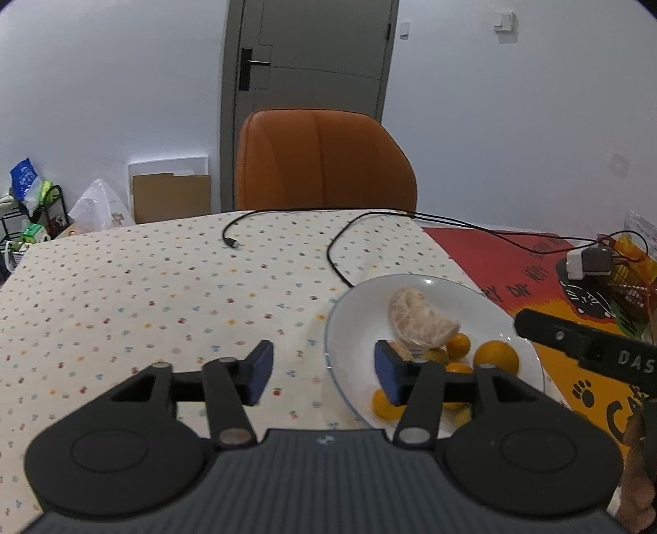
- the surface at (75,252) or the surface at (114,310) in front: surface at (114,310)
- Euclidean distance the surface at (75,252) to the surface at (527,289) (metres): 0.691
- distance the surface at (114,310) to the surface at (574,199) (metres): 0.990
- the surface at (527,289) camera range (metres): 0.401
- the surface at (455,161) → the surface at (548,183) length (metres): 0.447
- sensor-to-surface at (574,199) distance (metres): 0.604
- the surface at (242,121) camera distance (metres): 1.385
